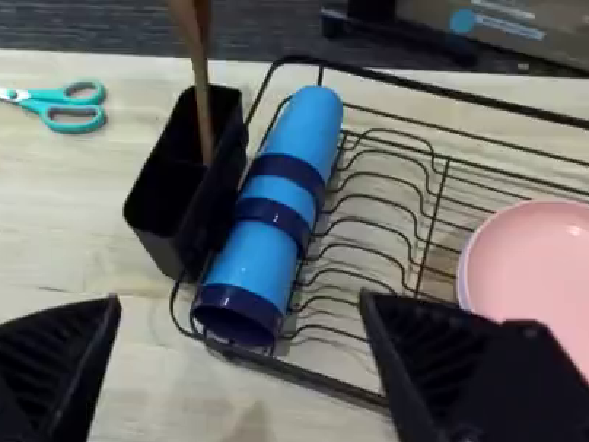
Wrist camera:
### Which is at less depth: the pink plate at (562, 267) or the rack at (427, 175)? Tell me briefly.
It's the pink plate.

